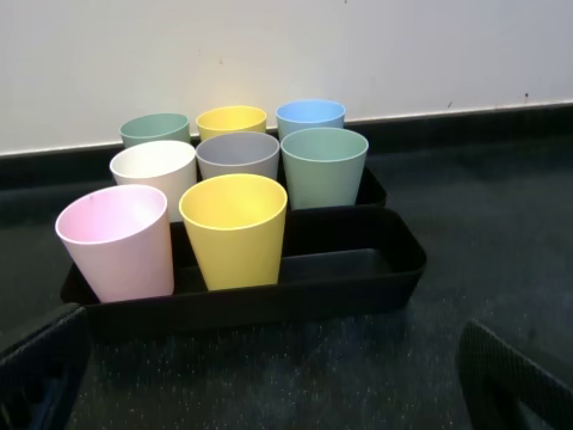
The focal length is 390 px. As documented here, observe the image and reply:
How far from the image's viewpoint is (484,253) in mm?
350

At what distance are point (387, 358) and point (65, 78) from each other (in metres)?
0.446

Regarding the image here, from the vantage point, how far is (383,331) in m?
0.283

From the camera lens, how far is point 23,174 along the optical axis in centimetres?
47.4

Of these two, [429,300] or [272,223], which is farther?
[429,300]

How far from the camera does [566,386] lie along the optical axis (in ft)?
0.233

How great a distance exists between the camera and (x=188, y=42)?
0.423m

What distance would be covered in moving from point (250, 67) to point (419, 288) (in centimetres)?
29.7

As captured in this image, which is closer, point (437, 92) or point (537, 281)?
point (537, 281)

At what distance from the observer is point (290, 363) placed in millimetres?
261

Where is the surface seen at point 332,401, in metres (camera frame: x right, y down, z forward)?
(0.027, 0.114, 0.237)

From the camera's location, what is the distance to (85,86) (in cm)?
43.6

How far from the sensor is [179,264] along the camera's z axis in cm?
33.0

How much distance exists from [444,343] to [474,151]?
0.321 m

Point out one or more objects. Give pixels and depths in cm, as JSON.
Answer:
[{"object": "tray", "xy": [358, 265], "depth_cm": 33.1}]

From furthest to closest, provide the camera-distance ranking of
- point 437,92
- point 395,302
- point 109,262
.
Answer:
point 437,92 > point 395,302 > point 109,262

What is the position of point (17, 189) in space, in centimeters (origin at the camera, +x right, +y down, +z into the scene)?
(-35.6, -3.4, 47.9)

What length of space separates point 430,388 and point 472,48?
39.2cm
